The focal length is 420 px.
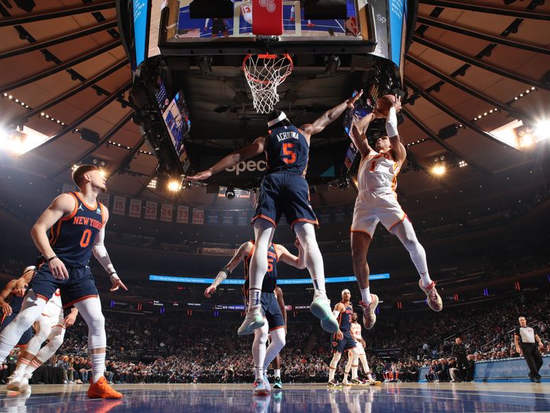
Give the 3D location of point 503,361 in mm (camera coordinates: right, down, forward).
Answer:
(8464, 5723, 15739)

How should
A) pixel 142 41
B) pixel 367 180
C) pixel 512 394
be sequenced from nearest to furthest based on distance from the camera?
pixel 512 394
pixel 367 180
pixel 142 41

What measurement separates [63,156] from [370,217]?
21.9 metres

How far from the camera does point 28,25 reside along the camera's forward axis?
1215cm

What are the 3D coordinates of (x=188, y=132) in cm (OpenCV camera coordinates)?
(-248, -210, 1198)

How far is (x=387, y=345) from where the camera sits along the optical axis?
34.3m

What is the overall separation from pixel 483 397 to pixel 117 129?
56.0ft

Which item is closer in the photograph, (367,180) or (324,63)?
(367,180)

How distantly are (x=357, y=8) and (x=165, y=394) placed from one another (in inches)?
294

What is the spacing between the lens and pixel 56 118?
17758 millimetres

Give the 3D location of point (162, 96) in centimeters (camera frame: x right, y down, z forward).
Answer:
(-266, -258, 983)

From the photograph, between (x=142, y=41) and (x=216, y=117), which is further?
(x=216, y=117)

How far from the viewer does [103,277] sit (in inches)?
1427

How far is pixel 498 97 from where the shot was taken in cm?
1626

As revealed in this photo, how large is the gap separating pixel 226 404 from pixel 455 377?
18348mm

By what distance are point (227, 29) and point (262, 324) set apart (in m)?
5.82

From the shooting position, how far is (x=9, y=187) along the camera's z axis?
30681 millimetres

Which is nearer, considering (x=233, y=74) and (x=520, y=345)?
(x=233, y=74)

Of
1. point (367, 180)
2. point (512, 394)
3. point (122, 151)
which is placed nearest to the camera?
point (512, 394)

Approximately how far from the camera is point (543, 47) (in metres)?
13.1

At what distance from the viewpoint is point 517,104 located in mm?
17261

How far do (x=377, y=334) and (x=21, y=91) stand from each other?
103 feet

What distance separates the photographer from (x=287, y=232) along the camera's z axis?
3900cm
